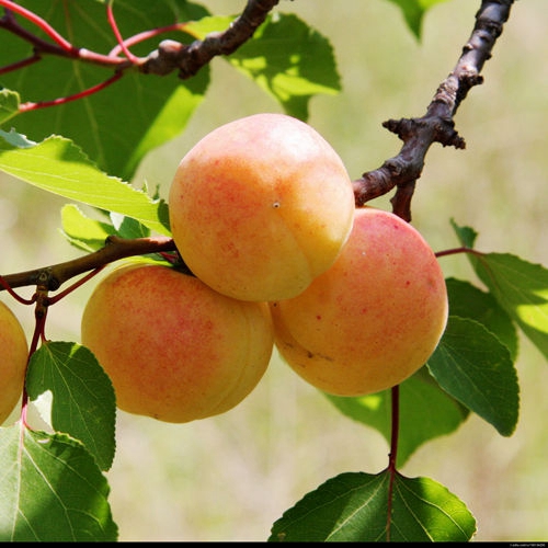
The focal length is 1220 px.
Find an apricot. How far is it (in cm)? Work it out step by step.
Location: (175, 342)
Edges: (83, 311), (263, 373)
Apparent size = √((263 - 83)² + (373 - 311)²) = 190 px
Actual size ≈ 4.5 cm
Depth = focal length · actual size / apparent size = 1220 · 4.5 / 190 = 28.9 cm
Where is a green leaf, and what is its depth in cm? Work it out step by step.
Location: (369, 512)
Edges: (273, 525), (468, 512)
Apparent size = √((468 - 273)² + (525 - 512)²) = 195 px
Actual size ≈ 5.0 cm
Depth = focal length · actual size / apparent size = 1220 · 5.0 / 195 = 31.3 cm
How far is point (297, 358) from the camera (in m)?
0.295
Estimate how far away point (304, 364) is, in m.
0.294
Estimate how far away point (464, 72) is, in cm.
34.4
